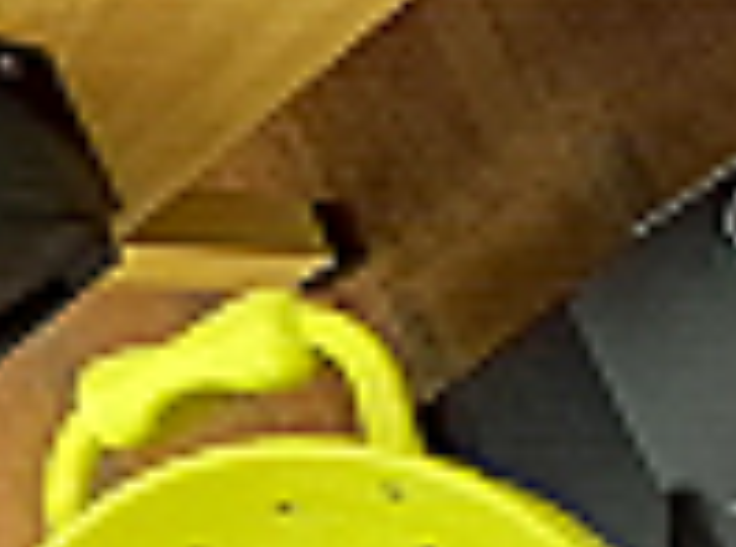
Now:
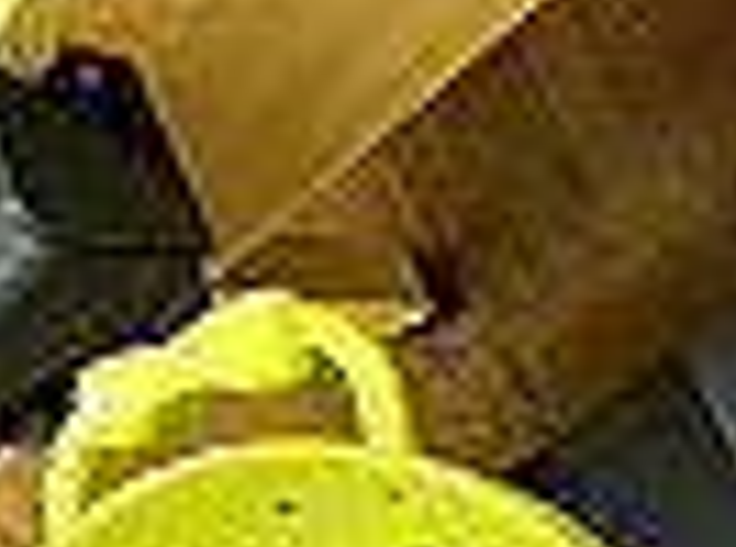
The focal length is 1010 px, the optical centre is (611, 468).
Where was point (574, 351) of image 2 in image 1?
[471, 300]
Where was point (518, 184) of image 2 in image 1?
[413, 136]
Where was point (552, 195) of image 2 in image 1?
[448, 148]
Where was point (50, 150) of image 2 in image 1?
out of view
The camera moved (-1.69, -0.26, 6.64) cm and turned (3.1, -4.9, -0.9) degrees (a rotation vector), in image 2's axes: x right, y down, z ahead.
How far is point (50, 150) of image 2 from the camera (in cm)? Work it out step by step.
In image 1: out of view, so can't triangulate
Depth by eye ≈ 25.2 cm
